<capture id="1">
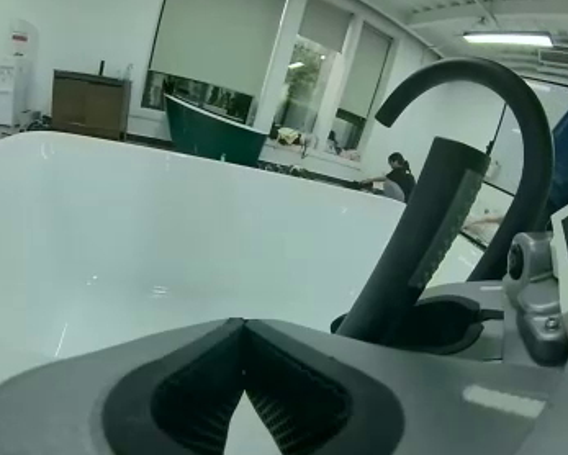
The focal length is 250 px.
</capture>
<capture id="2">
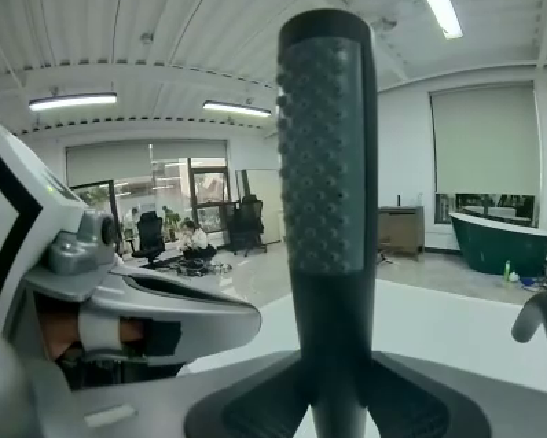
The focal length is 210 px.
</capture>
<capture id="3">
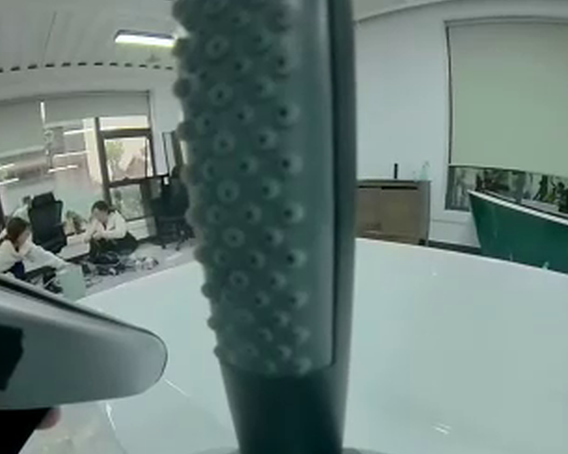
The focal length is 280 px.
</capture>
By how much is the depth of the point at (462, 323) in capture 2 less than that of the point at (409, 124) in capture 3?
2.57 m

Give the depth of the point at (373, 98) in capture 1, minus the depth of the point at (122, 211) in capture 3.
-0.98 m

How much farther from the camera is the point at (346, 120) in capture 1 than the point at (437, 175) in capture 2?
1.26 m

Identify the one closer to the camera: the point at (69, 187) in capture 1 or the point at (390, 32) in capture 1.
the point at (69, 187) in capture 1

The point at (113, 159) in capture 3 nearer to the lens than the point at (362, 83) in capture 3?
no

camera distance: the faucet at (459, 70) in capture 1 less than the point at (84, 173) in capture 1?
yes

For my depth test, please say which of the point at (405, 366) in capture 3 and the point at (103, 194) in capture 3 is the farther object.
the point at (103, 194) in capture 3

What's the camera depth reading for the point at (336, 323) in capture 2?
0.06 m

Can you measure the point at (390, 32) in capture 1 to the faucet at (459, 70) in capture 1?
4.25 m

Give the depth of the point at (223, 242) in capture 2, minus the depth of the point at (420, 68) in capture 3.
2.23 m

